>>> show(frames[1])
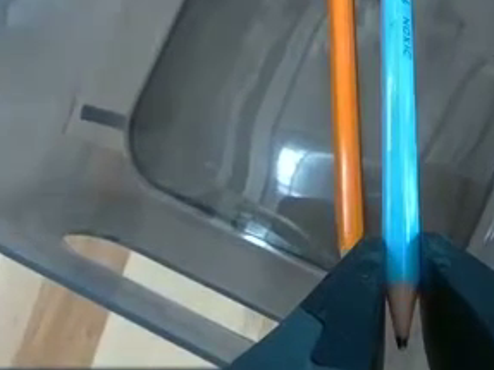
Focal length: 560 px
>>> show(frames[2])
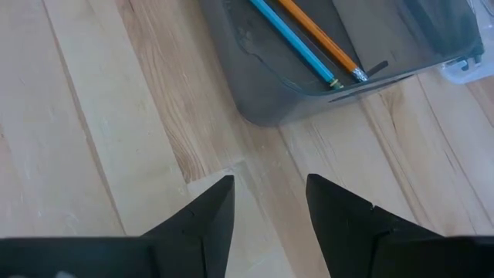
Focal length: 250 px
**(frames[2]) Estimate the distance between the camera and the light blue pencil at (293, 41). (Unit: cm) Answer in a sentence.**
The z-distance from the camera to the light blue pencil at (293, 41) is 21.0 centimetres.

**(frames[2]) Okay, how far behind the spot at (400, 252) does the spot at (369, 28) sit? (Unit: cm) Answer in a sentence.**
Along the optical axis, the spot at (369, 28) is offset behind the spot at (400, 252) by 15.7 centimetres.

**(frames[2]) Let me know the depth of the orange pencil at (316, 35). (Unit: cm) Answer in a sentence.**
Along the camera's viewing axis, the orange pencil at (316, 35) is 21.7 centimetres out.

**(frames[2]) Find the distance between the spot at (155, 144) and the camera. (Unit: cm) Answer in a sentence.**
The spot at (155, 144) appears at a camera distance of 16.9 centimetres.

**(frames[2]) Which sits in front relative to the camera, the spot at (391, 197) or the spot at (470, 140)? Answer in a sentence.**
When the spot at (391, 197) and the spot at (470, 140) are compared by distance to the camera, the closer is the spot at (391, 197).

